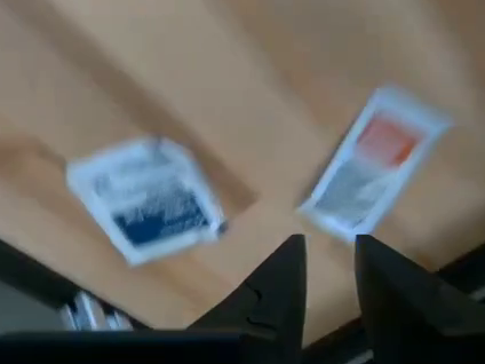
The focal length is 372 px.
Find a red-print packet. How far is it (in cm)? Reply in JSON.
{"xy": [372, 166], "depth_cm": 15.9}
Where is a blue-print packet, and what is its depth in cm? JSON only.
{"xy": [150, 201], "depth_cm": 15.9}
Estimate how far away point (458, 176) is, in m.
0.164
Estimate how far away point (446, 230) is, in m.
0.180
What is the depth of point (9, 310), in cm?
17.7
